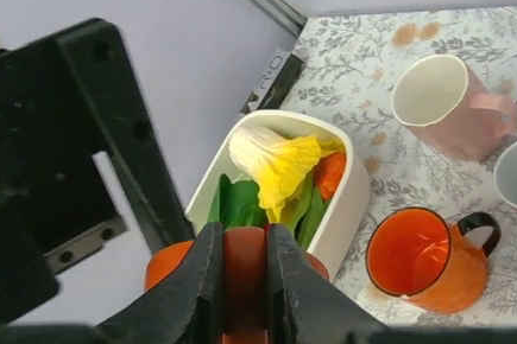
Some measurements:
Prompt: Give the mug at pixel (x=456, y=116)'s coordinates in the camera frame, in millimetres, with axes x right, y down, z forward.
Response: 195, -51, 481

